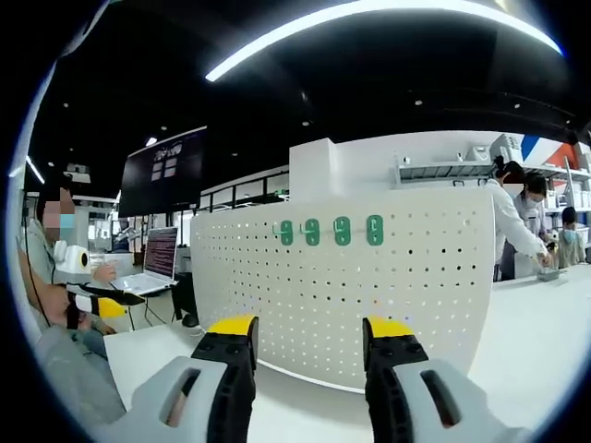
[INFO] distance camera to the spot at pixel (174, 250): 68.9 cm
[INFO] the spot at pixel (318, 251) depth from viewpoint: 32.1 cm
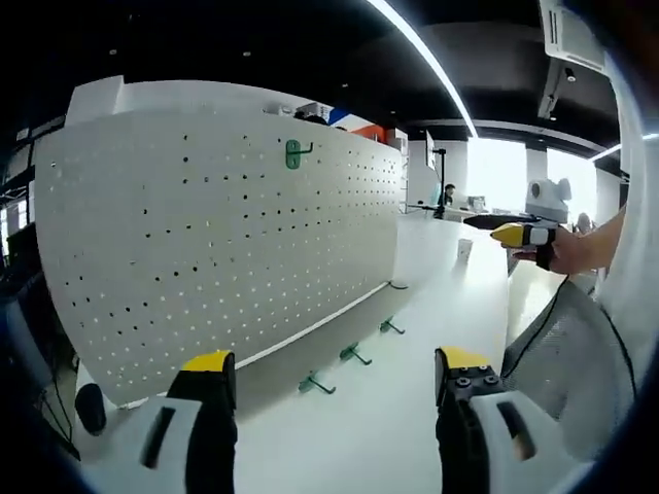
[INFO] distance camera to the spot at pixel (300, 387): 26.4 cm
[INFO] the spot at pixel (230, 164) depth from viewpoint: 22.8 cm
